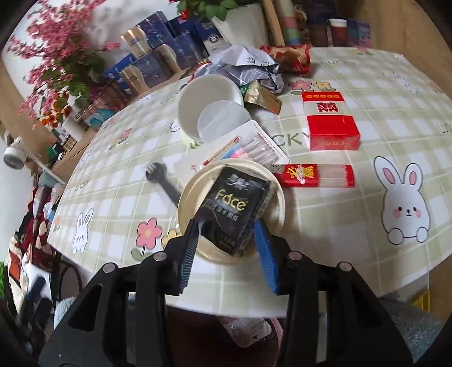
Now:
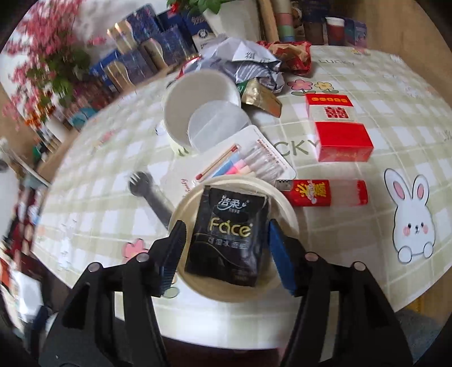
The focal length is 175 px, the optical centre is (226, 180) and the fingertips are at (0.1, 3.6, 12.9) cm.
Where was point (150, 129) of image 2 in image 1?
[166, 127]
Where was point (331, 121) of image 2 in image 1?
[321, 114]
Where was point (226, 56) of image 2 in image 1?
[231, 62]
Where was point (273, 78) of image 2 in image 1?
[272, 79]
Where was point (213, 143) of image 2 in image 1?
[219, 135]
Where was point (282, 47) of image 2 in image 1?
[282, 50]
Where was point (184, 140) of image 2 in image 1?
[194, 134]
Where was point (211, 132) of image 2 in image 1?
[217, 126]
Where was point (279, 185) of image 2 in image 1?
[272, 168]
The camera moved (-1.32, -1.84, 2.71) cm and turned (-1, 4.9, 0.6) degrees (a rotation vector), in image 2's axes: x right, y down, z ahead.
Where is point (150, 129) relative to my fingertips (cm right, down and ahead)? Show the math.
Match in image 1: (166, 127)
Lens distortion: too large to triangulate
Depth by eye ≈ 26.9 cm
Right of the camera ≈ -13.0 cm
Down from the camera ≈ -8.8 cm
Offset = (right, down, depth) - fingertips = (-13.0, -8.8, 26.9) - (0.1, 3.6, 12.9) = (-13.1, -12.4, 14.0) cm
Would closing now pinch that exact spot? no
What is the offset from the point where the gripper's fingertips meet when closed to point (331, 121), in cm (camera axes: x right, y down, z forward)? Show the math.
Match in image 1: (321, 114)
Lens distortion: noticeable, but triangulation still works here
With the camera's turn undone = (321, 114) rotated by (1, -4.9, -0.6) degrees = (302, 112)
Parallax in x = 302 - 331 = -29 px
Pixels from centre = 302 - 226 = 76 px
Depth = (focal length × move right - pixels from centre × move ahead) / parallax = (175 × (-1.32) - 76 × 2.71) / (-29) = (-231 - 205.96) / (-29) = -436.96 / (-29) = 15.1 cm
Right of the camera ≈ 11.1 cm
Down from the camera ≈ -6.2 cm
Offset = (right, down, depth) - fingertips = (11.1, -6.2, 15.1) - (0.1, 3.6, 12.9) = (11.0, -9.8, 2.2) cm
Would closing now pinch that exact spot? no
